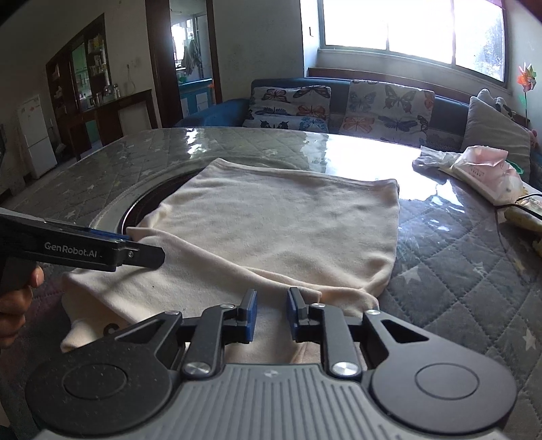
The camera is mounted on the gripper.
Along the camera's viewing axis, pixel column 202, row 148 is 49.0 centimetres out.
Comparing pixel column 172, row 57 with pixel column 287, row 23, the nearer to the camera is pixel column 287, row 23.
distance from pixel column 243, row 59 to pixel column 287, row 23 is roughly 50.2 centimetres
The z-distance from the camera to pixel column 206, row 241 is 25.0 centimetres.
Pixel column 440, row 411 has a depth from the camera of 3.4 centimetres.
